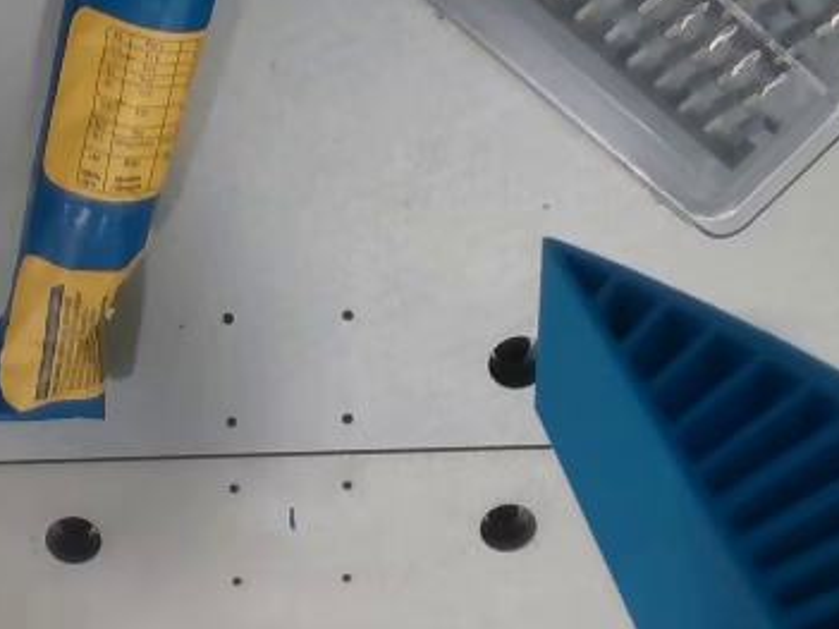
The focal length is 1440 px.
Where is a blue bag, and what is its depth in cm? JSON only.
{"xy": [108, 142], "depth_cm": 37.4}
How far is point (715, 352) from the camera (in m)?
0.12
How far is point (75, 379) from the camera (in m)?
0.41
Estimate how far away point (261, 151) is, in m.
0.41
